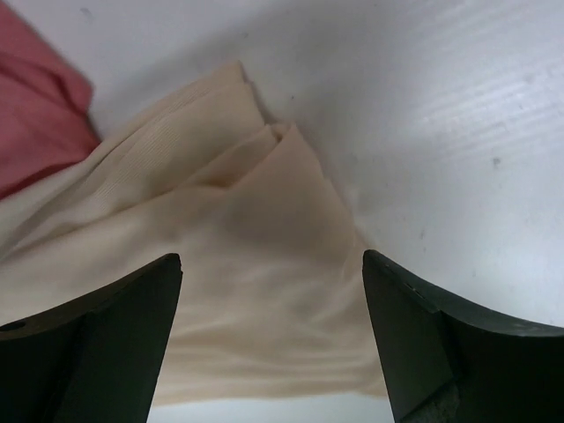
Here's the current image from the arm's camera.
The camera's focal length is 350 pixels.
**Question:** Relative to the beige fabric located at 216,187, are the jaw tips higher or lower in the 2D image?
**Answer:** Lower.

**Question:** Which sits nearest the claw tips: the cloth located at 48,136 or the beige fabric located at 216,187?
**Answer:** The beige fabric.

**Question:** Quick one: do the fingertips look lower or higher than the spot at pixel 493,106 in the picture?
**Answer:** Lower.

